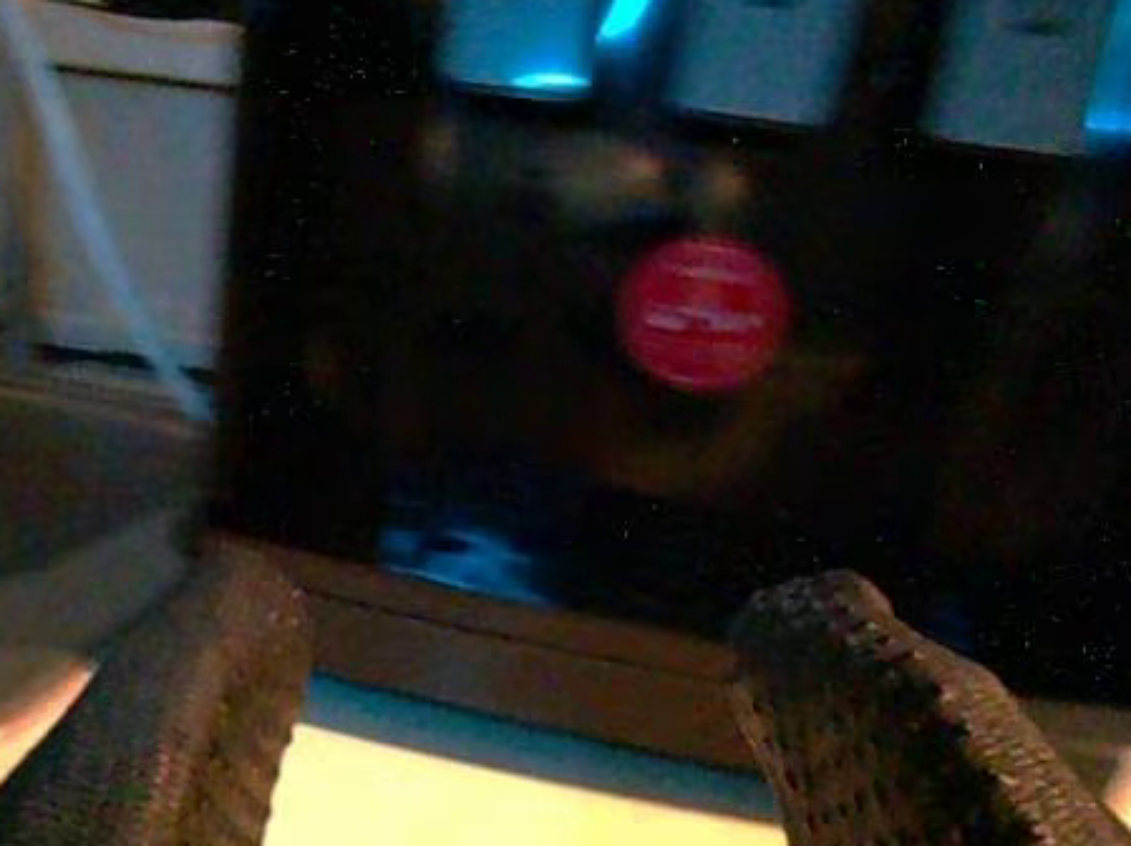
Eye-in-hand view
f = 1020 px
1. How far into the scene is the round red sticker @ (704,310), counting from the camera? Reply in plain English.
The round red sticker @ (704,310) is at a depth of 30.4 cm.
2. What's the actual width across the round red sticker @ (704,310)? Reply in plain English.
A gripper closing on the round red sticker @ (704,310) needs an opening of about 5.2 cm.
